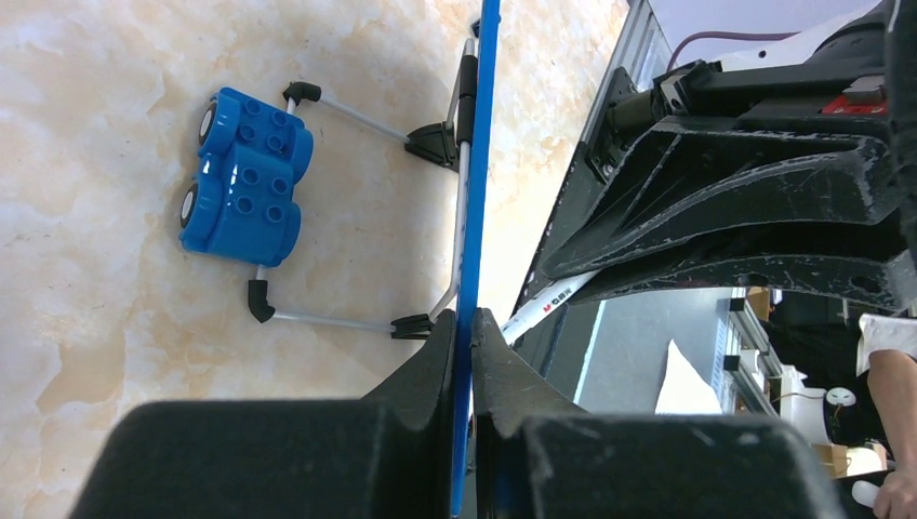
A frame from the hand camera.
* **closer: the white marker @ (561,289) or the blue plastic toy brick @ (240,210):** white marker
